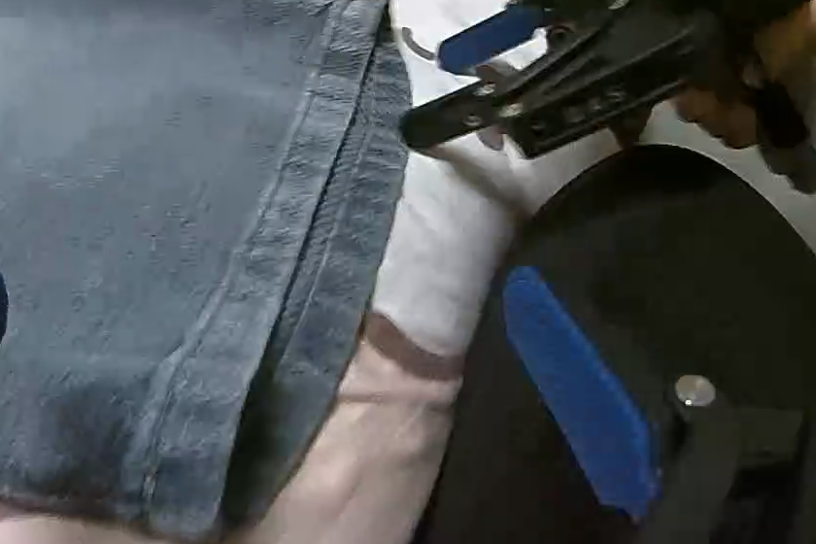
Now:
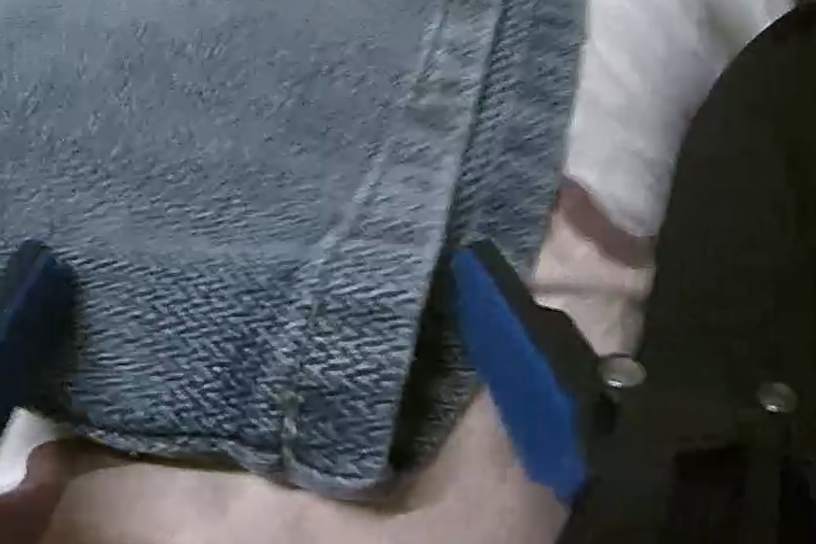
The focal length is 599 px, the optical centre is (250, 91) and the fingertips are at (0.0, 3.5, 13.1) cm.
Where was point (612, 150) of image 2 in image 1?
[418, 287]
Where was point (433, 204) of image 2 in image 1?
[256, 333]
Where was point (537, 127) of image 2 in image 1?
[347, 273]
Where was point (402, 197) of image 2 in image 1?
[232, 328]
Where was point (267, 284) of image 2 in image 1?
[130, 387]
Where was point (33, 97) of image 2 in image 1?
out of view
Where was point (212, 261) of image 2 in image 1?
[89, 368]
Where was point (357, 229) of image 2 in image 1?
[197, 350]
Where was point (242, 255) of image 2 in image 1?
[111, 365]
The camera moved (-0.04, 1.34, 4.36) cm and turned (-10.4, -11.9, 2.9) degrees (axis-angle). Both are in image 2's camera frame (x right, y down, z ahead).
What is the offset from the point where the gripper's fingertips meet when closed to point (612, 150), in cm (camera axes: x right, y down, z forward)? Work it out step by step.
In image 1: (418, 287)
Lens distortion: too large to triangulate
Depth by eye ≈ 14.9 cm
Right of the camera ≈ 10.4 cm
Down from the camera ≈ 1.7 cm
From the fingertips = (right, down, depth) - fingertips = (10.4, 1.7, 14.9) - (0.0, 3.5, 13.1) = (10.4, -1.8, 1.8) cm
Would the fingertips close on that exact spot? no
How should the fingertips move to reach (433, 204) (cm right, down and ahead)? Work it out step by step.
In image 1: (256, 333)
Lens distortion: too large to triangulate
Depth by eye ≈ 12.5 cm
Right of the camera ≈ 4.0 cm
Down from the camera ≈ 2.5 cm
From the fingertips = (right, down, depth) - fingertips = (4.0, 2.5, 12.5) - (0.0, 3.5, 13.1) = (4.0, -1.0, -0.6) cm
Would the fingertips close on that exact spot? maybe
